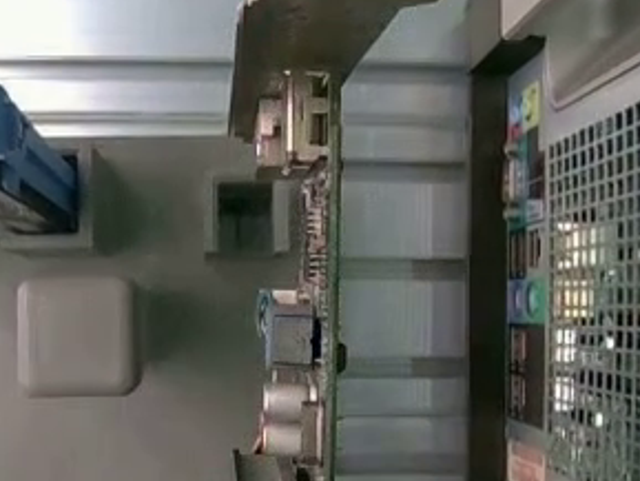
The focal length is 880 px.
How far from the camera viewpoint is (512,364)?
0.338 meters

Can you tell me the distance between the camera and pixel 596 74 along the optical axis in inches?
10.98

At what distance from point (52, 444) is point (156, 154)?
0.403 feet

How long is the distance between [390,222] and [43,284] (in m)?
0.186

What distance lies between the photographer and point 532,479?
1.029 feet

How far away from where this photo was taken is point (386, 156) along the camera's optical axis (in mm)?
364

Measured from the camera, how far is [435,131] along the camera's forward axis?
1.205 ft

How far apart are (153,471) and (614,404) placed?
178mm

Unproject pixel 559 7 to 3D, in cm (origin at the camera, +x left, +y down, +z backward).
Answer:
(-7.4, -7.2, -28.9)

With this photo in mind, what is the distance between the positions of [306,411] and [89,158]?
0.623ft

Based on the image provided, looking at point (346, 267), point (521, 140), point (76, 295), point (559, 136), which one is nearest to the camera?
point (76, 295)

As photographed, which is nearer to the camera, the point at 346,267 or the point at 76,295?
the point at 76,295

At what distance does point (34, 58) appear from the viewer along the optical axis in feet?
1.155

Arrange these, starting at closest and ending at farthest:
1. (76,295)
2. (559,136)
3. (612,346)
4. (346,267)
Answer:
(76,295), (612,346), (559,136), (346,267)

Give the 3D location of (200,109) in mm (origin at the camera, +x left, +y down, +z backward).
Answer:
(49, -52, -358)

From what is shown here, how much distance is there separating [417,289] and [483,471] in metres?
0.077

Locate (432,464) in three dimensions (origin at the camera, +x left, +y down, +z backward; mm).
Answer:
(-46, 92, -355)

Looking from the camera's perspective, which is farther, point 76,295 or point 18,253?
point 18,253

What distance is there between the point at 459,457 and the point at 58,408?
164 millimetres

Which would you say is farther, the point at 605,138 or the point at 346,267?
the point at 346,267

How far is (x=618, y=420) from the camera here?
9.86 inches

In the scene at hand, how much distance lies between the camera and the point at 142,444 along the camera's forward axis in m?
0.338

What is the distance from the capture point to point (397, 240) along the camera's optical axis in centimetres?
36.2
